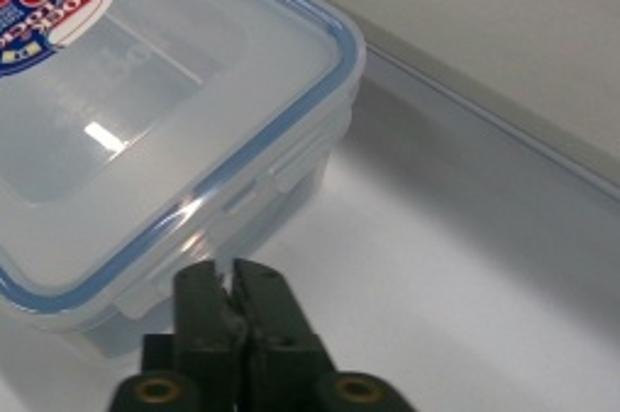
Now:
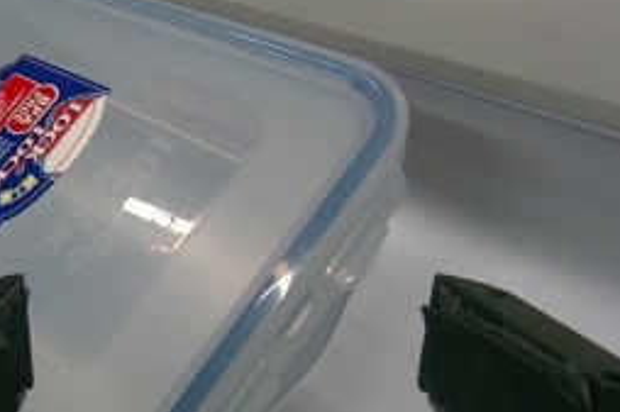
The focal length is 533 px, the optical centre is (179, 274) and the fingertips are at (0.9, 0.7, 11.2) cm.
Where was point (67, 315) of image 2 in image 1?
[43, 163]
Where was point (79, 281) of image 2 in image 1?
[59, 138]
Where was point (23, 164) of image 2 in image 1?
[29, 32]
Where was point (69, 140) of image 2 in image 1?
[75, 20]
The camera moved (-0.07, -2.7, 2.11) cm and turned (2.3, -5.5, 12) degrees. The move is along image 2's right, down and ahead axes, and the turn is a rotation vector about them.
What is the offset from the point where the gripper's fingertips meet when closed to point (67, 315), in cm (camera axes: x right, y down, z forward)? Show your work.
Match in image 1: (43, 163)
Lens distortion: small
With the camera's turn undone = (43, 163) rotated by (-2.3, 5.5, -12) degrees = (80, 212)
Disparity in y = 212 - 315 = -103 px
Pixels from centre = 212 - 274 = -62 px
Depth = (focal length * move down - pixels from centre * move ahead) / disparity = (533 * (-2.7) - (-62) * 2.11) / (-103) = (-1439.1 - (-130.82)) / (-103) = -1308.28 / (-103) = 12.7 cm
Right of the camera = (x - centre x) * depth / focal length = (67 - 179) * 12.7 / 533 = -2.7 cm
Down from the camera = (y - centre y) * depth / focal length = (315 - 274) * 12.7 / 533 = 1.0 cm
From the fingertips = (right, down, depth) - fingertips = (-2.7, 1.0, 12.7) - (0.9, 0.7, 11.2) = (-3.6, 0.3, 1.5) cm
Would closing now pinch that exact spot? maybe
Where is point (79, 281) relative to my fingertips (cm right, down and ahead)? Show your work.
Match in image 1: (59, 138)
Lens distortion: small
With the camera's turn undone = (59, 138) rotated by (-2.3, 5.5, -12) degrees = (90, 185)
Disparity in y = 185 - 281 = -96 px
Pixels from centre = 185 - 274 = -89 px
Depth = (focal length * move down - pixels from centre * move ahead) / disparity = (533 * (-2.7) - (-89) * 2.11) / (-96) = (-1439.1 - (-187.79)) / (-96) = -1251.31 / (-96) = 13.0 cm
Right of the camera = (x - centre x) * depth / focal length = (79 - 179) * 13.0 / 533 = -2.4 cm
Down from the camera = (y - centre y) * depth / focal length = (281 - 274) * 13.0 / 533 = 0.2 cm
From the fingertips = (right, down, depth) - fingertips = (-2.4, 0.2, 13.0) - (0.9, 0.7, 11.2) = (-3.3, -0.5, 1.8) cm
Would closing now pinch that exact spot? no
